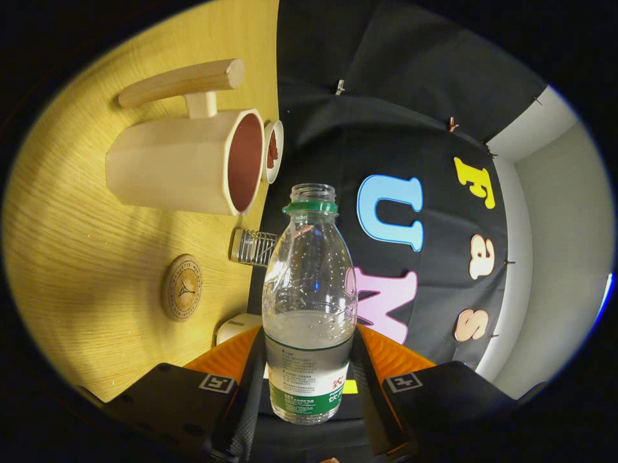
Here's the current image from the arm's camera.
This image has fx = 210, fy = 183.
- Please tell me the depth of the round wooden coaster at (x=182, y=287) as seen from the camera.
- 8.5in
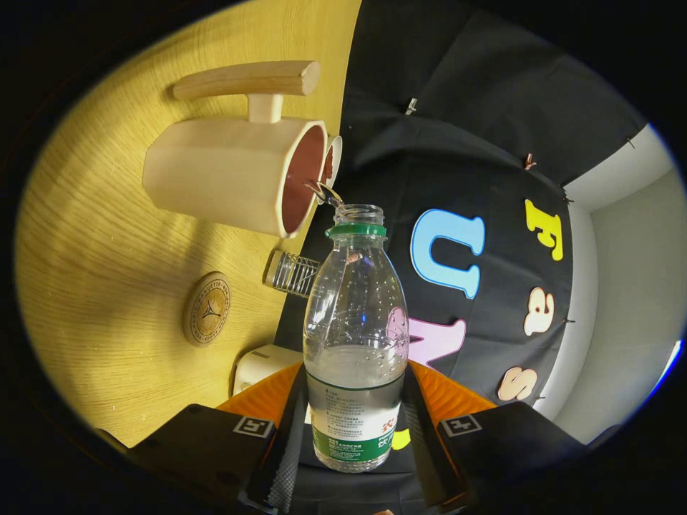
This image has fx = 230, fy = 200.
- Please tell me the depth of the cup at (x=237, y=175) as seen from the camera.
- 3.9in
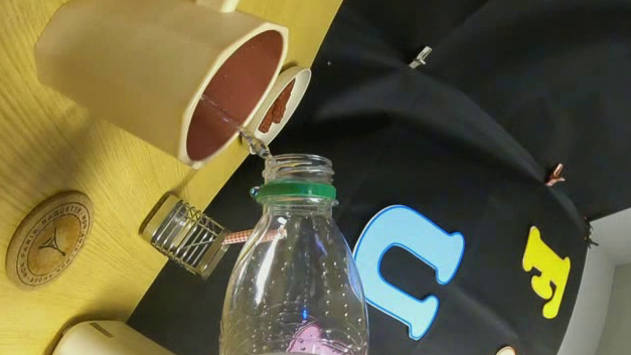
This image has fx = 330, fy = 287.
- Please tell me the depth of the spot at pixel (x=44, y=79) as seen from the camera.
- 4.7in
